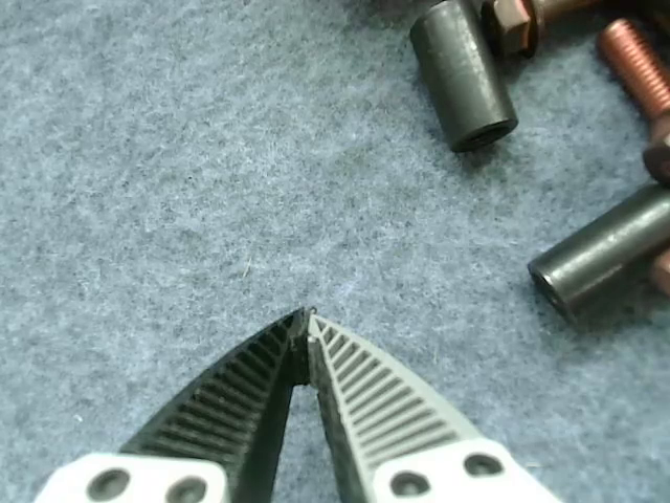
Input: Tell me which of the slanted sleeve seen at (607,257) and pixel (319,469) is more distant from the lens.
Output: Pixel (319,469)
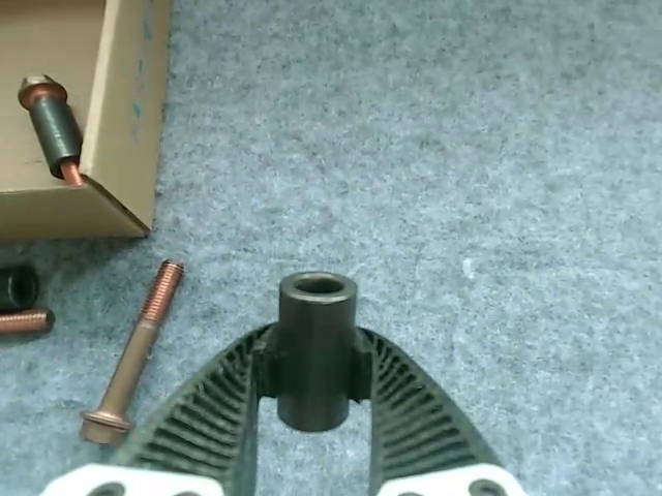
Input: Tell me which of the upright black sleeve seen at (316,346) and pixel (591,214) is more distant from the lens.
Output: Pixel (591,214)
